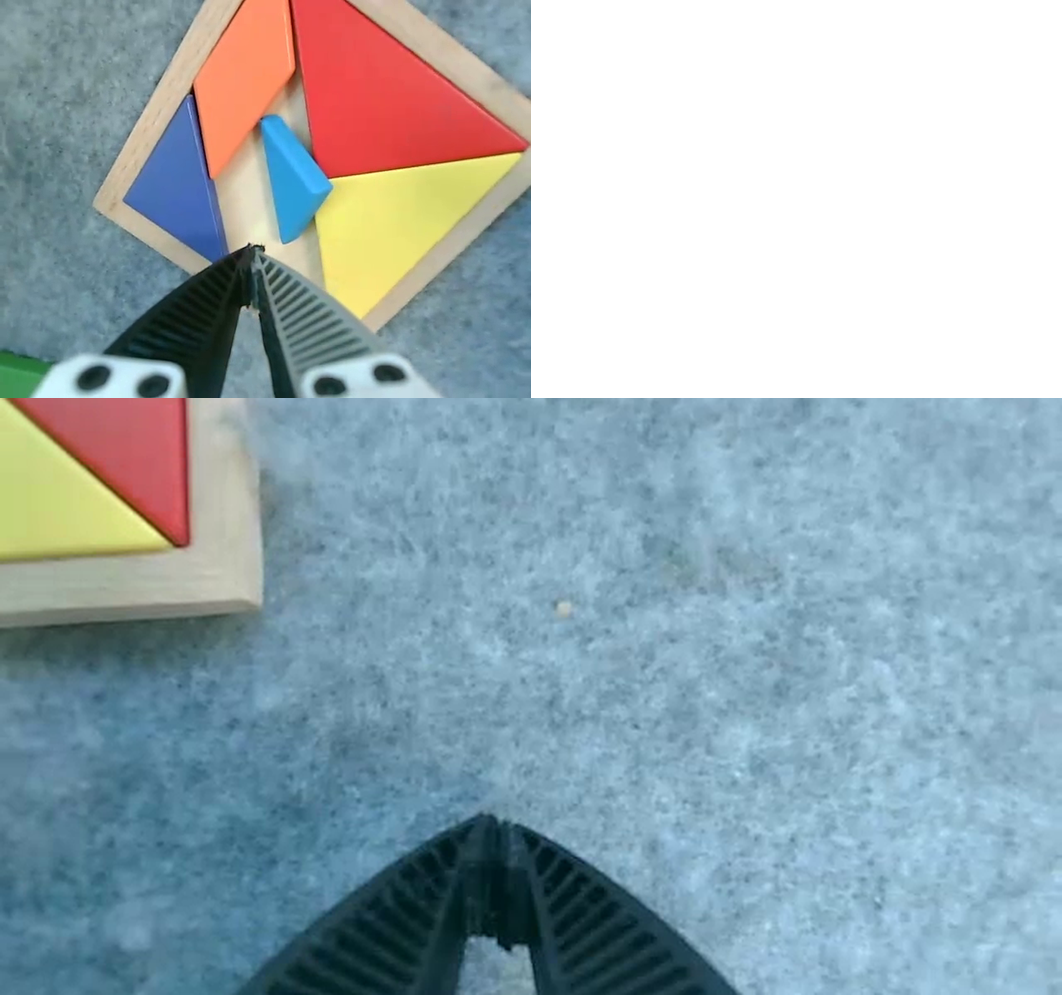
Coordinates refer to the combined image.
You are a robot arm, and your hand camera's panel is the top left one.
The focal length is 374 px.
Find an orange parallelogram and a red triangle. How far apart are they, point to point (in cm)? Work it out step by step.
Orange parallelogram: at (245, 79), depth ≈ 12.3 cm
Red triangle: at (381, 92), depth ≈ 12.0 cm
Offset across the image ≈ 4.4 cm
Depth offset = 12.3 − 12.0 = 0.3 cm
Straight-line distance = √(offset across the image² + depth offset²) = √(4.4² + 0.3²) = 4.4 cm
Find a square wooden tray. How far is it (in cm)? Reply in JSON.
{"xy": [168, 98], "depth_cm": 13.0}
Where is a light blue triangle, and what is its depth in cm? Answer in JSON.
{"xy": [290, 178], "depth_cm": 12.5}
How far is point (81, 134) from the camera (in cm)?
14.8
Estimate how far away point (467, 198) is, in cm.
12.7
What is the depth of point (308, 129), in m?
0.133
